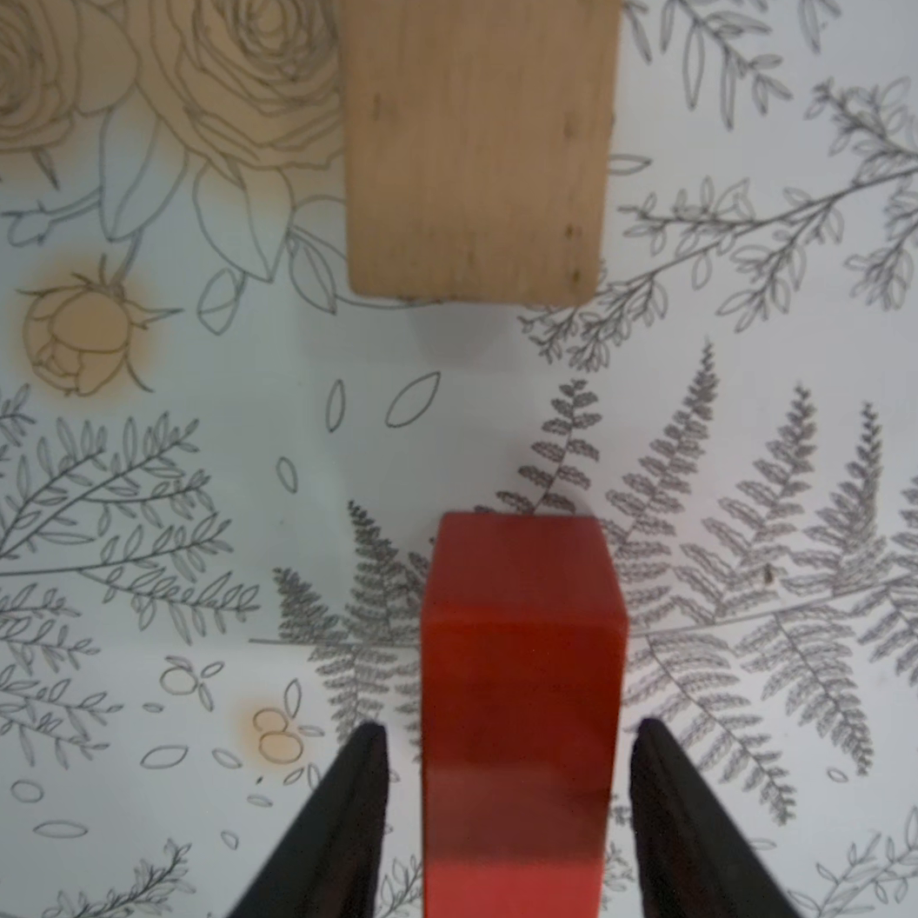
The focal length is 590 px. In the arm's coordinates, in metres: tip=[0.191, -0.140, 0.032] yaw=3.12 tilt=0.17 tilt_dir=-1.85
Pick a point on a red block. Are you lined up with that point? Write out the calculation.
Red block: at (523, 606)
Spot straight below the gripper: (501, 748)
Gap right in the picture ≈ 0.002 m
Gap up in the picture ≈ 0.030 m
Picture right, in the arm's axes = (cos(yaw), sin(yaw)) = (cos(3.12), sin(3.12)) = (-1.000, 0.022)
Picture up, in the arm's axes = (-sin(yaw), cos(yaw)) = (-0.022, -1.000)
Move = gap right × picture right + gap up × picture up = 0.002 × (-1.000, 0.022) + 0.030 × (-0.022, -1.000) = (-0.003, -0.030) m
Target = tip + move = (0.191, -0.140) + (-0.003, -0.030) = (0.188, -0.170) m
Distance to move = √((-0.003)² + (-0.030)²) = 0.030 m
Lined up (within 0.02 m)? 0.030 ≥ 0.02, so no
